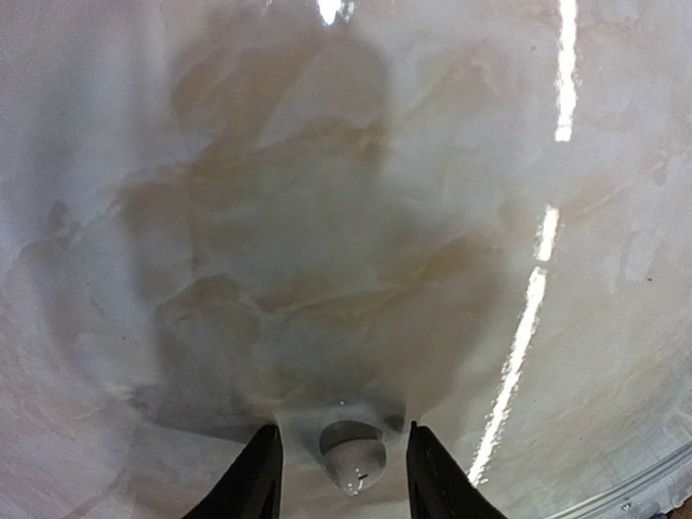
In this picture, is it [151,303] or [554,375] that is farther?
[554,375]

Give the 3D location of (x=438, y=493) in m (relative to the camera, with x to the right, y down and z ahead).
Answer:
(0.020, 0.049, 0.063)

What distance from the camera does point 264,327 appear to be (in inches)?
2.95

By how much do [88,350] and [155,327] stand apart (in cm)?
2.3

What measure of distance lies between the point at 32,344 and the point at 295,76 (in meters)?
0.09

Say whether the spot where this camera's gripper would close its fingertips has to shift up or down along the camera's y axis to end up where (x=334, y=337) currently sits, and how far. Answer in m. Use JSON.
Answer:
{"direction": "up", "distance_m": 0.035}

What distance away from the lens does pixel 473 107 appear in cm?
5.8

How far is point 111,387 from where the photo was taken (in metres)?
0.08

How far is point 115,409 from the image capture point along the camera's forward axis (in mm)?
84

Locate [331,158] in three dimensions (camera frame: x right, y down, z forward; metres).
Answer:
(-0.002, -0.016, 0.060)

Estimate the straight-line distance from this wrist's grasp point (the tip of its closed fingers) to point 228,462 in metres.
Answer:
0.04

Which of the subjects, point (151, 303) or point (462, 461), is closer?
point (151, 303)

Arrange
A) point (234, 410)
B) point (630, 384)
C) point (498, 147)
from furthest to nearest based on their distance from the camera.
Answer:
point (630, 384)
point (234, 410)
point (498, 147)

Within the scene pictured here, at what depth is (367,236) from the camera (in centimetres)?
6.8

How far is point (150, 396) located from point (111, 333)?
0.02 m

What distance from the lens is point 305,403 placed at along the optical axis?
0.09 metres

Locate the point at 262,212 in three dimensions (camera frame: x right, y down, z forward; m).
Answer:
(-0.014, -0.007, 0.063)

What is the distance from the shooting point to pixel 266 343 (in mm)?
77

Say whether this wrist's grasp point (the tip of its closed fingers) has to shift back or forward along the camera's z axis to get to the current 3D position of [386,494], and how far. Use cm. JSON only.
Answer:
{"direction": "forward", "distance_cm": 2.5}

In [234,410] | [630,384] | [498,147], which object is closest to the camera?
[498,147]

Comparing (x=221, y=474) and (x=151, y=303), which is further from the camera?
(x=221, y=474)

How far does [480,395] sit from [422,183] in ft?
0.22

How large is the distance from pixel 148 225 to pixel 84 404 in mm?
66

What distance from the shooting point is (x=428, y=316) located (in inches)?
3.08

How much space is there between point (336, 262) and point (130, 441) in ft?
0.29

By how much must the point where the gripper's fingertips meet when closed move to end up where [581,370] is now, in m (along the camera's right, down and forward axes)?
(0.076, -0.015, 0.005)

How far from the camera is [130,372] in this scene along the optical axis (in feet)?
0.26
